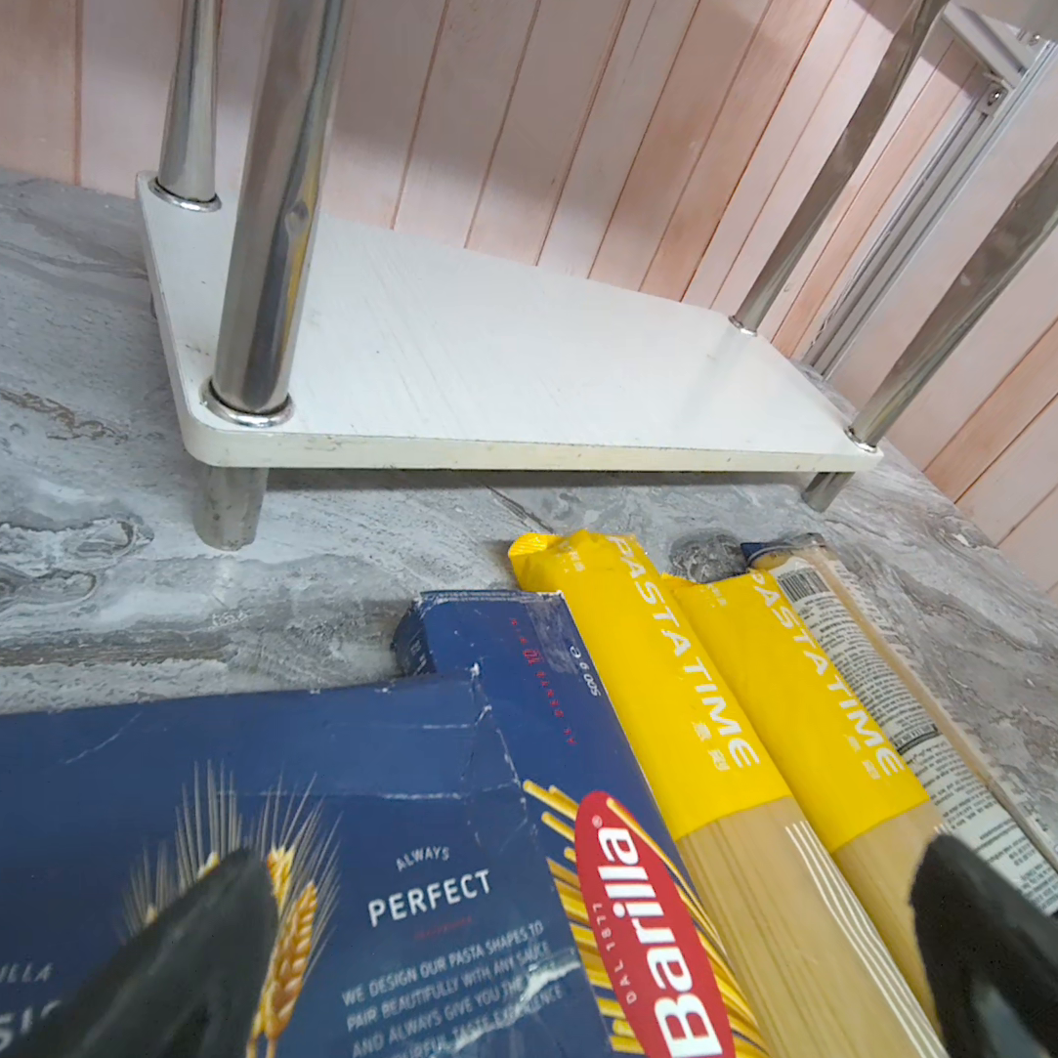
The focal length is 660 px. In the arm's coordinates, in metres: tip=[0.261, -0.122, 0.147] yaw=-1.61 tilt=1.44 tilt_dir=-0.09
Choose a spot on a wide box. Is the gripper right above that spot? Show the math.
Wide box: at (79, 813)
Where the gripper would land: (451, 1054)
Error right in the picture ~ -0.082 m
Error up in the picture ~ 0.028 m
Picture right, in the arm's axes = (cos(yaw), sin(yaw)) = (cos(-1.61), sin(-1.61)) = (-0.039, -0.999)
Picture up, in the arm's axes = (-sin(yaw), cos(yaw)) = (0.999, -0.039)
Move = error right * picture right + error up * picture up = -0.082 * (-0.039, -0.999) + 0.028 * (0.999, -0.039) = (0.031, 0.081) m
New position = tip + move = (0.261, -0.122) + (0.031, 0.081) = (0.292, -0.041) m
Distance to move = sqrt(0.031**2 + 0.081**2) = 0.087 m
Lined up (within 0.02 m)? 0.087 >= 0.02, so no
